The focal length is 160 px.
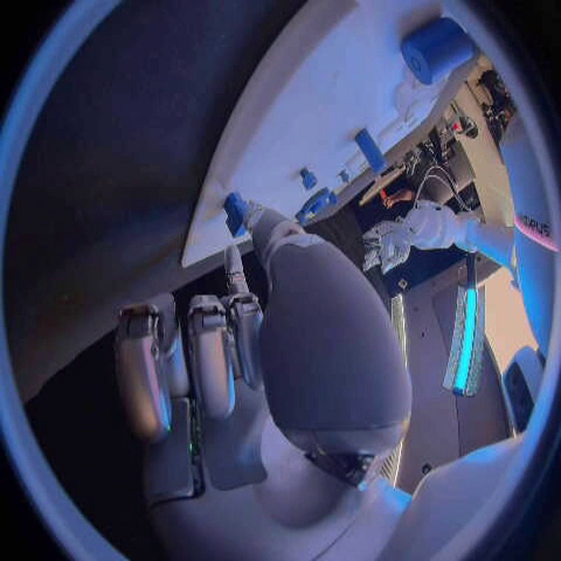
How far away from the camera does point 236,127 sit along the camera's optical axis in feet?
0.227

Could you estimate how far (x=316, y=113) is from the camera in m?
0.074

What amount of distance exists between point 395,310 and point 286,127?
286.9 cm

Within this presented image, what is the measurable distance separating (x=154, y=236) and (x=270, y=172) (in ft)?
0.336

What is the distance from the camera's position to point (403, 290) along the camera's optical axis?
2.286 meters

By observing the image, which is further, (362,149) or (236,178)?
(362,149)

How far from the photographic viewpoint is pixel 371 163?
0.397 feet

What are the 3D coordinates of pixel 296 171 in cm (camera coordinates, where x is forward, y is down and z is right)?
(13.0, -7.9, 1.8)

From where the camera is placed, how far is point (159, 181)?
73 millimetres

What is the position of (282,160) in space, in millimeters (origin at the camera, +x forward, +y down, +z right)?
(102, -69, 4)

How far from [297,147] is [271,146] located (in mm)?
25

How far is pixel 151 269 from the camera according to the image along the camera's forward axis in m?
0.134

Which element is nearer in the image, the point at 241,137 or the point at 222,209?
the point at 241,137

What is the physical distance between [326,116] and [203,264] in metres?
0.220

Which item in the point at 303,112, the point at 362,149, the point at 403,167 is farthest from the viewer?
the point at 403,167

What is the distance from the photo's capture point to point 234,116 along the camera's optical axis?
0.215 ft

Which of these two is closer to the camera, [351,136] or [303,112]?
[303,112]

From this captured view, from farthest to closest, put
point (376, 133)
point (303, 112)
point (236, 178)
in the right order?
point (376, 133), point (236, 178), point (303, 112)

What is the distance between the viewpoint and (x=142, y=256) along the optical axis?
10.9 centimetres

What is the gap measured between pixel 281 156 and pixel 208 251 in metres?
0.135

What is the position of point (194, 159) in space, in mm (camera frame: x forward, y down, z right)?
(79, -60, -51)

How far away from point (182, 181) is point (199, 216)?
0.033m

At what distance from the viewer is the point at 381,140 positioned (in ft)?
0.579
